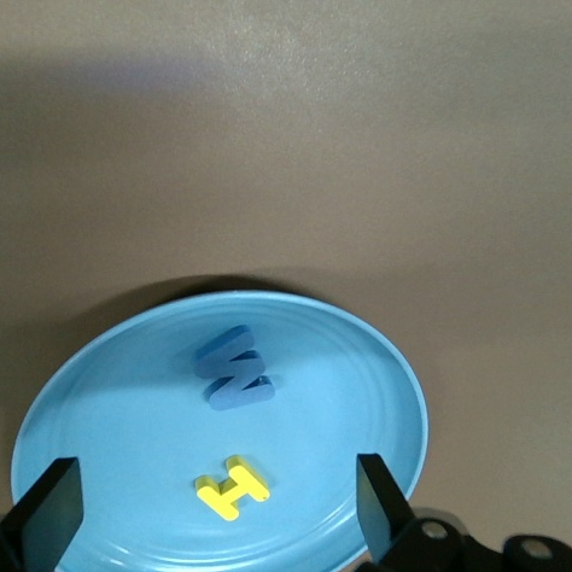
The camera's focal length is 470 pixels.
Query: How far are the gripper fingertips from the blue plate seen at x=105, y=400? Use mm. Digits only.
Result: 75
